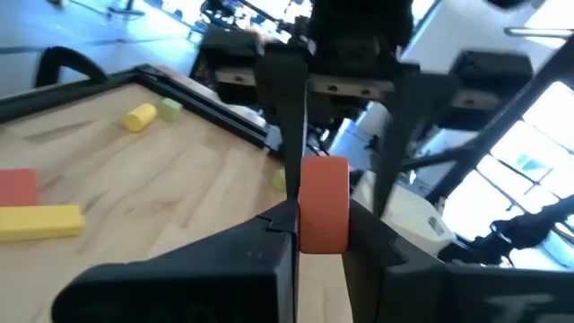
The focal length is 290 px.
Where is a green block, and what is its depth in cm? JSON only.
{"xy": [170, 109], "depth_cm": 53.7}
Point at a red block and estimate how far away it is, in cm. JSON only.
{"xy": [19, 179], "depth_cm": 27.5}
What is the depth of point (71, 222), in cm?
27.2
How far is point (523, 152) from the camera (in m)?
3.686
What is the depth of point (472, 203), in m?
3.453
